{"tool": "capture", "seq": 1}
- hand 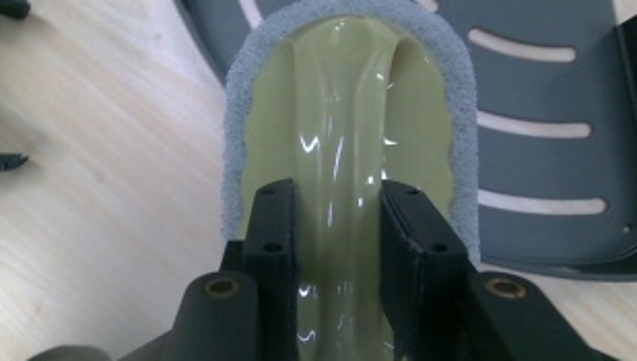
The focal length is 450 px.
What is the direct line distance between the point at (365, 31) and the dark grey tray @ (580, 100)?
Just about 17.5 cm.
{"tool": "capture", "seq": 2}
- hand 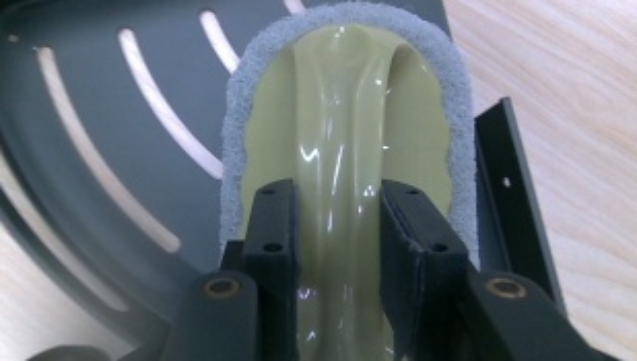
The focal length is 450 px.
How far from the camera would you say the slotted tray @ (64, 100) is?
About 21.0 cm.
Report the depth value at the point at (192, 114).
It's roughly 21.0 cm from the lens.
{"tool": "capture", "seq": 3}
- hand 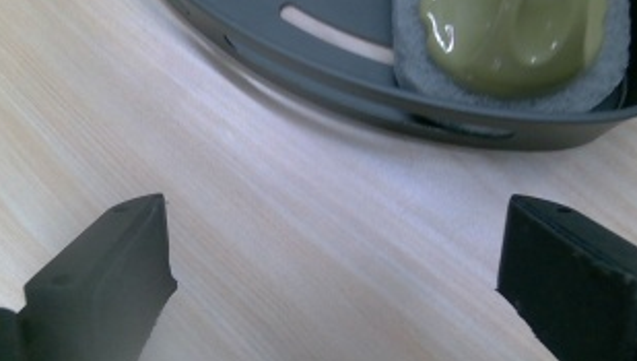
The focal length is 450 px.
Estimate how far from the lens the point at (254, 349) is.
About 17.7 cm from the camera.
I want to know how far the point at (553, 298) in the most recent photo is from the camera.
I'd estimate 8.2 cm.
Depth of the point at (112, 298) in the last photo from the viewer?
Looks like 6.9 cm.
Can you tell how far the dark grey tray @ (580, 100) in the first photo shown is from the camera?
It's 24.1 cm away.
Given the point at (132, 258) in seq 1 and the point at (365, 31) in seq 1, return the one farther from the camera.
The point at (132, 258) in seq 1 is further.
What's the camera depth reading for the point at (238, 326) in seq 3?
The camera is 17.8 cm from the point at (238, 326) in seq 3.
